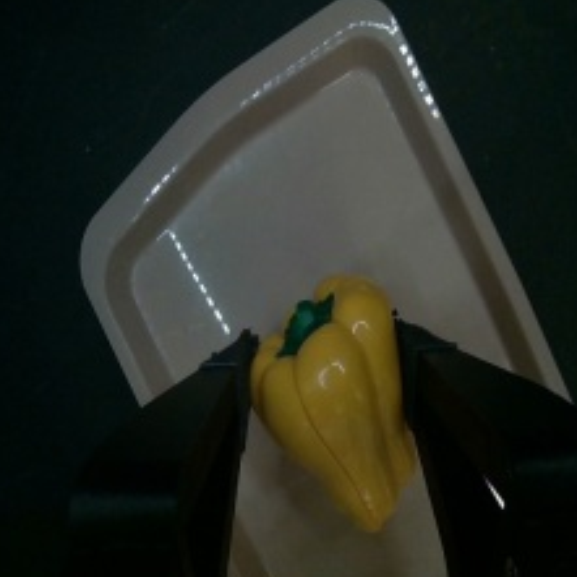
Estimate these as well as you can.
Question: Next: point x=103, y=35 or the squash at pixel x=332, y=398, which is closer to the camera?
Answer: It looks like the squash at pixel x=332, y=398 is nearer.

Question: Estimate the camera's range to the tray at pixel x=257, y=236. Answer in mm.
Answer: Maybe 174 millimeters.

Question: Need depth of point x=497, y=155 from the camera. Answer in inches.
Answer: Looks like 6.5 inches.

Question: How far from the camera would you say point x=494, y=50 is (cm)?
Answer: Somewhere near 16.3 centimeters.

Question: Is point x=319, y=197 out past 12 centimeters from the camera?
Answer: Yes

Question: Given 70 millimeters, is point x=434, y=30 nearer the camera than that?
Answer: No

